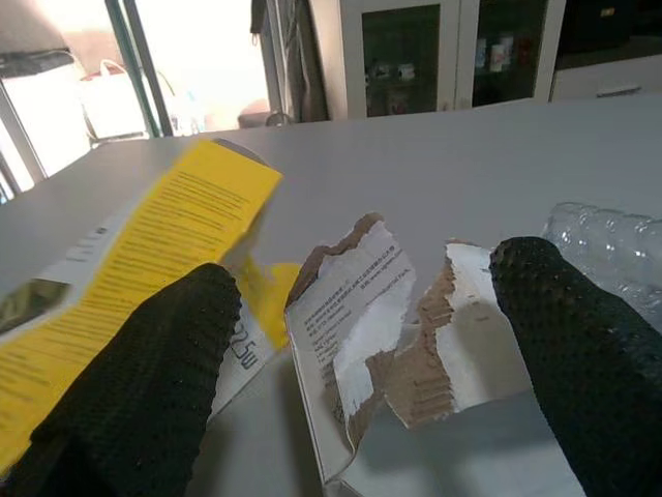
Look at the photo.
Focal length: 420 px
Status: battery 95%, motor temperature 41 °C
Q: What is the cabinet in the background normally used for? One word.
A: Storage
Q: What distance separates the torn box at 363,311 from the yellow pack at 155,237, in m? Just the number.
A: 0.069
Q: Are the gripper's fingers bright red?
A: No, the gripper's fingers are black.
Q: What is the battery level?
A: 95%
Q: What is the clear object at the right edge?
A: It is a ridged, transparent plastic item that looks like a bottle.
